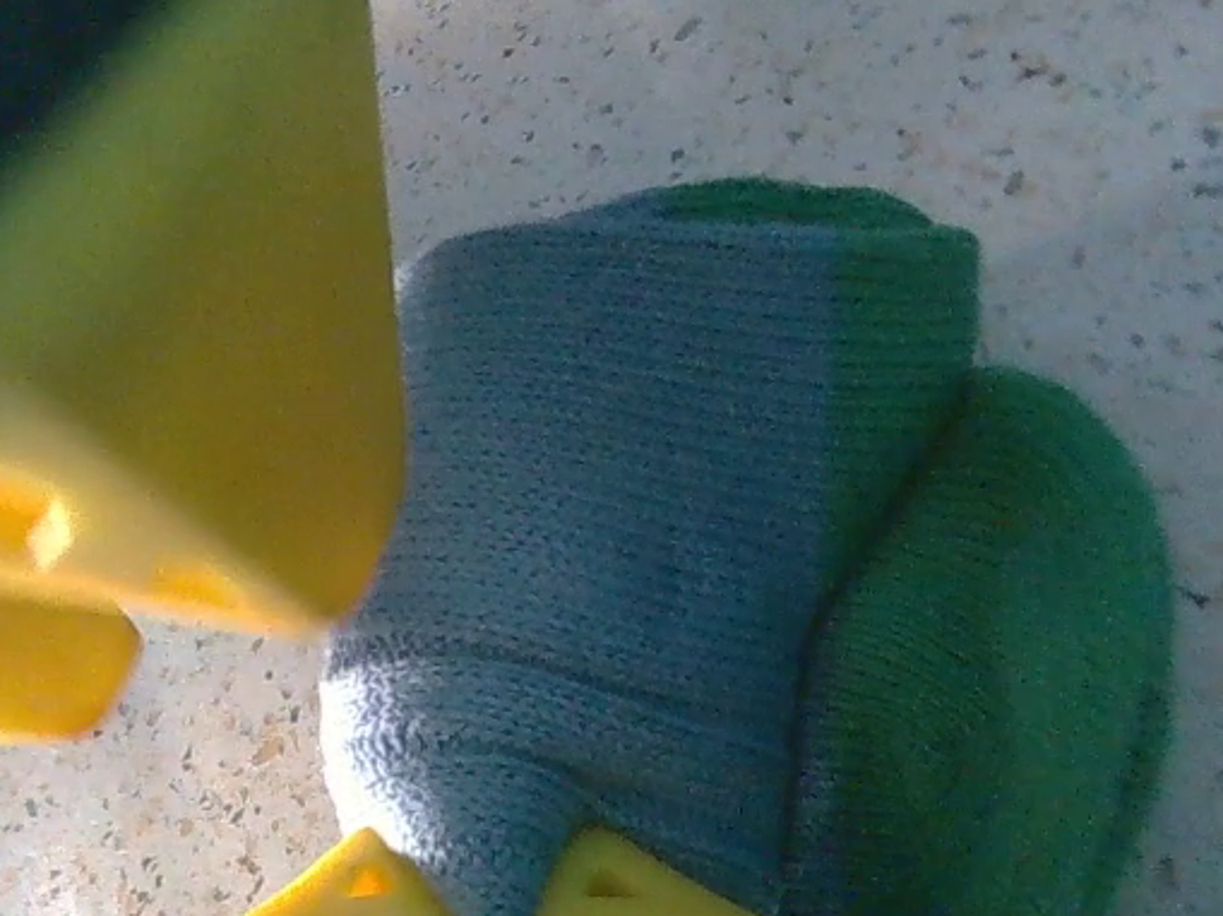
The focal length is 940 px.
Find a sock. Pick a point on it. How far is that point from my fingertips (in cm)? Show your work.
Where the fingertips would meet: at (510, 897), depth: about 9.3 cm
Sock: at (986, 708), depth: about 8.9 cm
Forward = object depth - fingertip depth = 8.9 - 9.3 = -0.4 cm
Right of the fingertips: about 4.5 cm
Down from the fingertips: about -1.9 cm
Distance = sqrt(forward^2 + right^2 + down^2) = sqrt((-0.4)^2 + 4.5^2 + (-1.9)^2) = 4.9 cm
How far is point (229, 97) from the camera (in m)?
0.039
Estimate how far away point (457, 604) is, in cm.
8.9
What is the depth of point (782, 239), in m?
0.090
